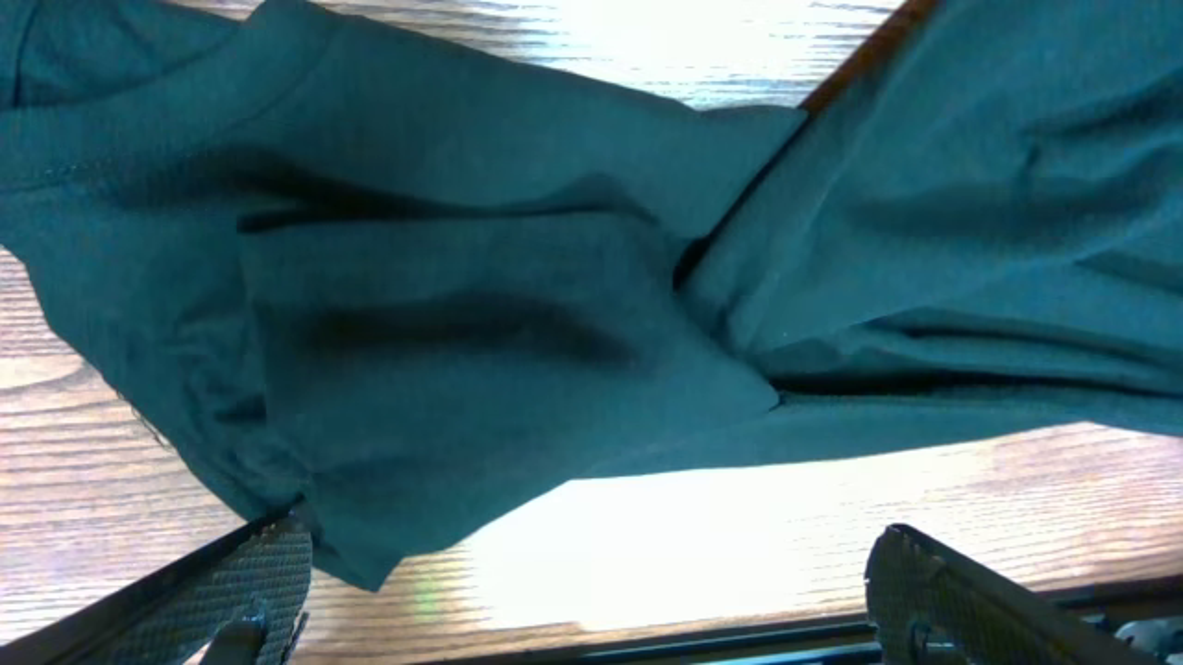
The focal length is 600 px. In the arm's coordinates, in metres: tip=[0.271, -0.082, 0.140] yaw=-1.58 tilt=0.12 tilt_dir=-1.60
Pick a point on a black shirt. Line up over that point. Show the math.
Black shirt: pixel (557, 333)
Where the gripper would land: (549, 265)
Error right in the picture ≈ 0.001 m
Error up in the picture ≈ -0.022 m
Picture right, in the arm's axes = (cos(yaw), sin(yaw)) = (cos(-1.58), sin(-1.58)) = (-0.009, -1.000)
Picture up, in the arm's axes = (-sin(yaw), cos(yaw)) = (1.000, -0.009)
Move = error right × picture right + error up × picture up = 0.001 × (-0.009, -1.000) + (-0.022) × (1.000, -0.009) = (-0.022, -0.001) m
Target = tip + move = (0.271, -0.082) + (-0.022, -0.001) = (0.249, -0.083) m
Distance to move = √((-0.022)² + (-0.001)²) = 0.022 m
Lined up before the move (within 0.02 m)? 0.022 ≥ 0.02, so no
